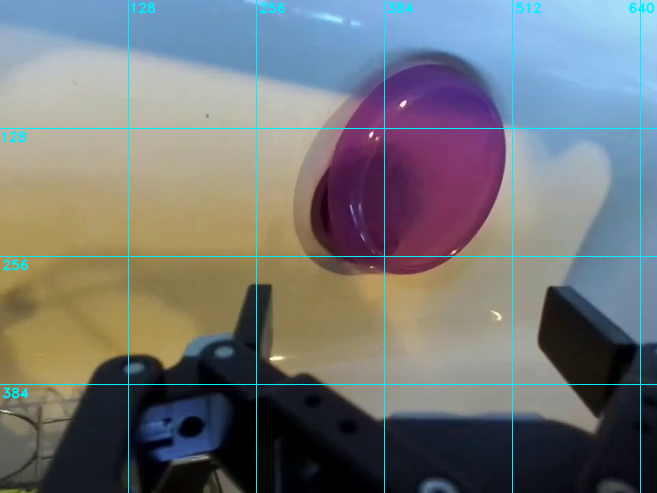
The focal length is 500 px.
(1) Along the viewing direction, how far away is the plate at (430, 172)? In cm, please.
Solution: 43.1 cm
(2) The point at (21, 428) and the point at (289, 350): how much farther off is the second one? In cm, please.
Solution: 8.6 cm
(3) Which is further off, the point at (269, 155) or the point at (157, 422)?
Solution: the point at (269, 155)
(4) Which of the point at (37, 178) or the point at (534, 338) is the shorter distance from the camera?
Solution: the point at (37, 178)
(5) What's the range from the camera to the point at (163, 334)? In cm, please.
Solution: 42.4 cm
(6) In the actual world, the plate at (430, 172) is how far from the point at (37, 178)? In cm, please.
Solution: 29.7 cm
